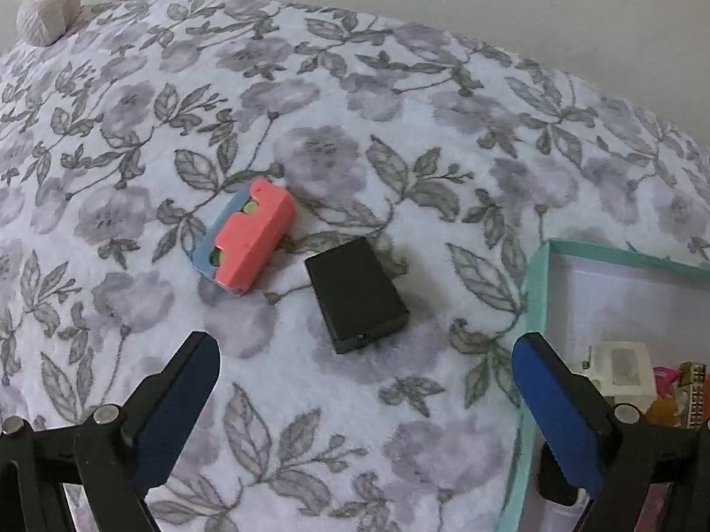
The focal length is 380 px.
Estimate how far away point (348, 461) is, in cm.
17.5
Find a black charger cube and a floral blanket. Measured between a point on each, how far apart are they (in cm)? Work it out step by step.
Black charger cube: pixel (359, 301), depth ≈ 18.9 cm
Floral blanket: pixel (380, 425), depth ≈ 18.5 cm
Gap across the image ≈ 7.1 cm
Depth gap = 18.9 - 18.5 = 0.4 cm
Straight-line distance = √(gap across the image² + depth gap²) = √(7.1² + 0.4²) = 7.1 cm
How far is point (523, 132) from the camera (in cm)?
28.0
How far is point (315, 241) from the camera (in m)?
0.234
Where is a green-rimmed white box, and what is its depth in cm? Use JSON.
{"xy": [589, 293], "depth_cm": 21.7}
